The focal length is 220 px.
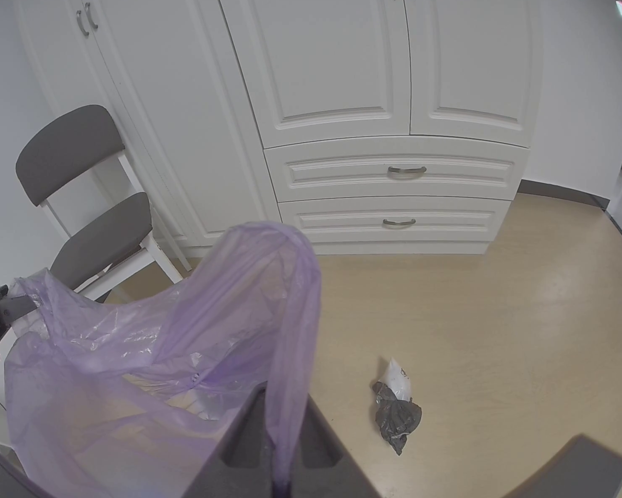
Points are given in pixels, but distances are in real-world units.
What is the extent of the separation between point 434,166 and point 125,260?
0.847 metres

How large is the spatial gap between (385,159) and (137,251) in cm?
68.5

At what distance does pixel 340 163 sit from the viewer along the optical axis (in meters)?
0.606

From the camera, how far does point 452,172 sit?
579 mm

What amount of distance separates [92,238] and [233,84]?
1.837ft

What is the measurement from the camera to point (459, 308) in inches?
25.10

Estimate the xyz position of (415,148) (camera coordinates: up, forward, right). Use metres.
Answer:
(0.271, 0.552, 0.288)

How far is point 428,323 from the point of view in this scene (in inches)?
24.35

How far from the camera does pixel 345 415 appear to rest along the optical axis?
1.501 feet

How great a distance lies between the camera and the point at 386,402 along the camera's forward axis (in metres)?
0.423

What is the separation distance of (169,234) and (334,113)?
78.7cm

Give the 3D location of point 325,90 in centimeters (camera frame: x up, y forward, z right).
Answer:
(38.5, 47.8, 4.6)

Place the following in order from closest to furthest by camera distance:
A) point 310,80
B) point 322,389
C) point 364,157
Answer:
point 310,80 → point 322,389 → point 364,157

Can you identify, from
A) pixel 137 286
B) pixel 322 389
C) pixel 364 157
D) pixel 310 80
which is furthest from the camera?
pixel 137 286

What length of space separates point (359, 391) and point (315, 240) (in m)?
0.526

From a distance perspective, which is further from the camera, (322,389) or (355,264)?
(355,264)

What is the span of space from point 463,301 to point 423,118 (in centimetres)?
56.6

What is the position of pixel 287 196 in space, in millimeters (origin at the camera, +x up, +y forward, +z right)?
(170, 696, -73)

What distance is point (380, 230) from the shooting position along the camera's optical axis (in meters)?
0.754

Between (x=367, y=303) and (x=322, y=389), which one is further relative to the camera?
(x=367, y=303)

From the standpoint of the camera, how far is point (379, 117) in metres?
0.512

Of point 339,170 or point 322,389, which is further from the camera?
point 339,170

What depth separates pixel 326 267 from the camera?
0.834m
